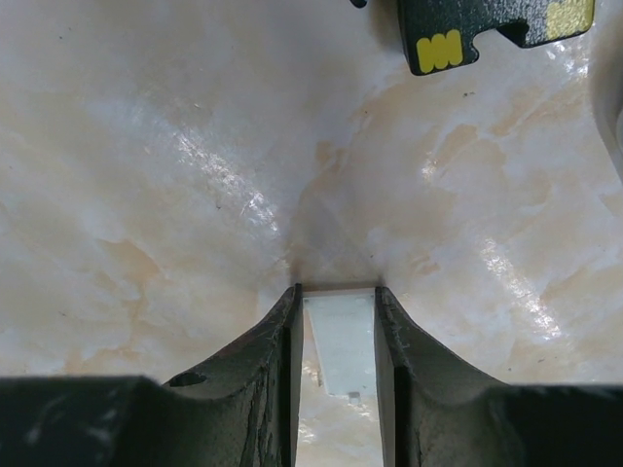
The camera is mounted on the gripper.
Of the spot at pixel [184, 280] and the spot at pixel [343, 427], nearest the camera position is the spot at pixel [184, 280].
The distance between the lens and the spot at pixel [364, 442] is 0.21 metres.
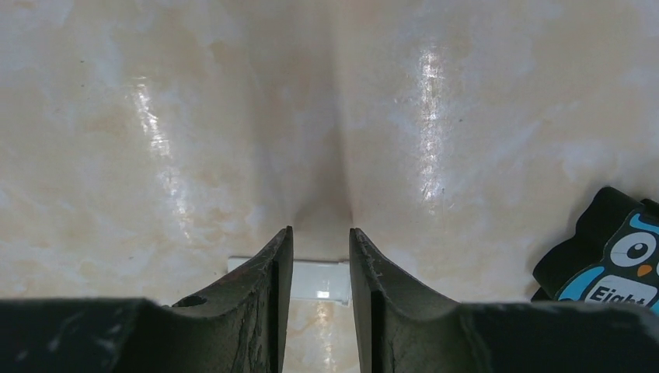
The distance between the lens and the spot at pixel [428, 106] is 0.13 metres.
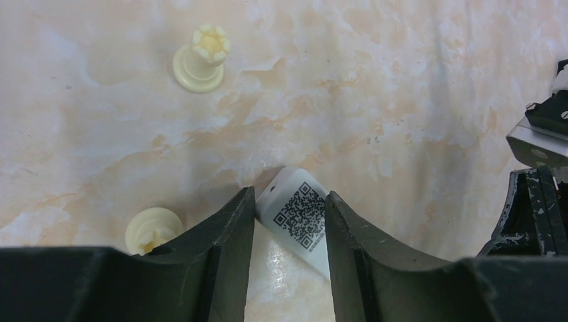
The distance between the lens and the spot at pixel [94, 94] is 0.13 metres.
